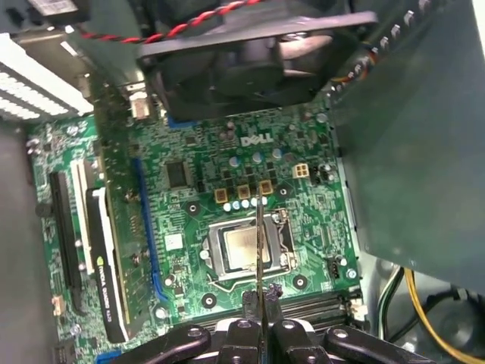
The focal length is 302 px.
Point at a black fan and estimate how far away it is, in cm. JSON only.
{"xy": [250, 53], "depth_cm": 13.4}
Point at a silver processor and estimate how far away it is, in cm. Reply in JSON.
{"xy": [244, 249], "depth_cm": 23.8}
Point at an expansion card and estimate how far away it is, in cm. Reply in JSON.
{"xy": [107, 251], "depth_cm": 16.9}
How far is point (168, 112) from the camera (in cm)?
17.1
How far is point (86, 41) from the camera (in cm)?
14.7
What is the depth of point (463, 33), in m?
0.122
